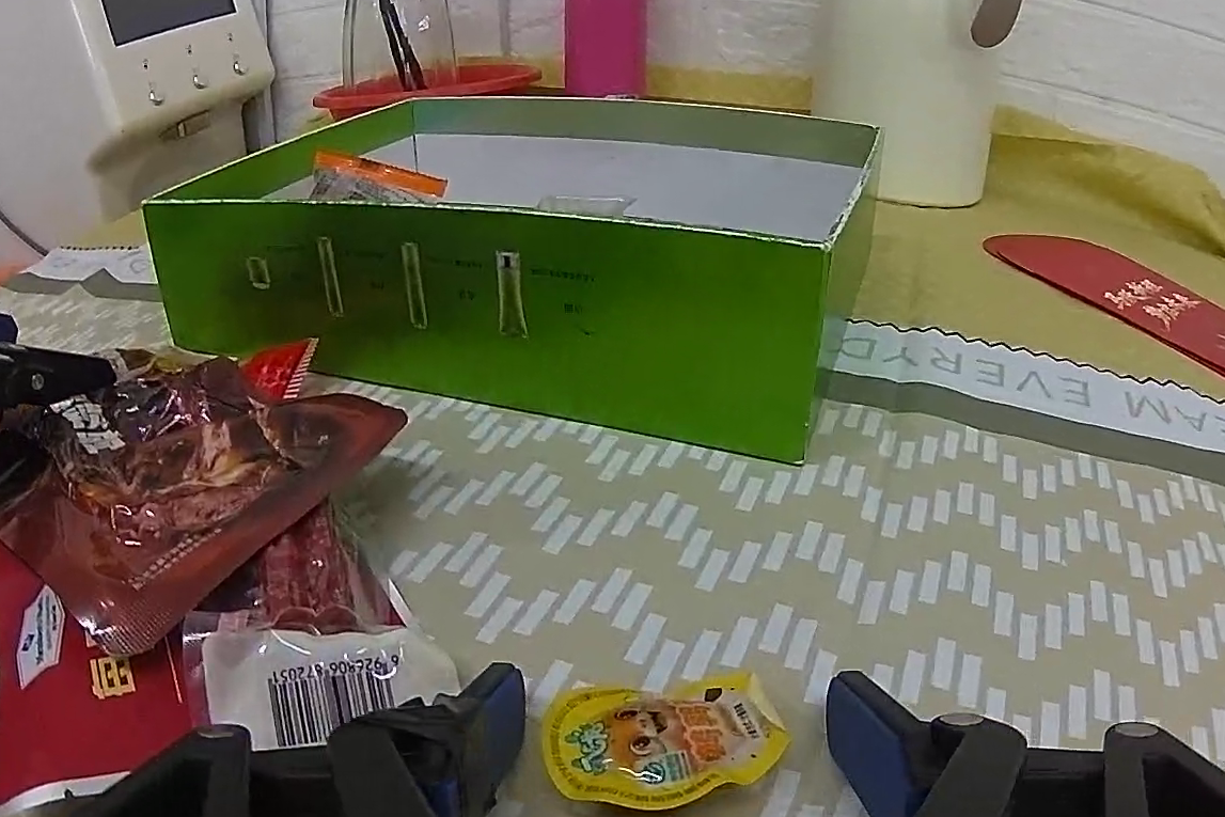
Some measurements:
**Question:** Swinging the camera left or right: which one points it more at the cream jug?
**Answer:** Right

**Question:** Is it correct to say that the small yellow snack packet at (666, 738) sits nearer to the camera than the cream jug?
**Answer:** Yes

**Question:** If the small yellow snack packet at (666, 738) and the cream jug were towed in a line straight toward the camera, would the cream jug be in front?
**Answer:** No

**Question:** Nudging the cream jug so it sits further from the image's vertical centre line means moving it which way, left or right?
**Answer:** Right

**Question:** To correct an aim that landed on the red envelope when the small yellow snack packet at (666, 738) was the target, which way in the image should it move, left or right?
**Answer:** Left

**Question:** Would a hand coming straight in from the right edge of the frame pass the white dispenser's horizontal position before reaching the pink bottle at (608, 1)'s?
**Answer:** No

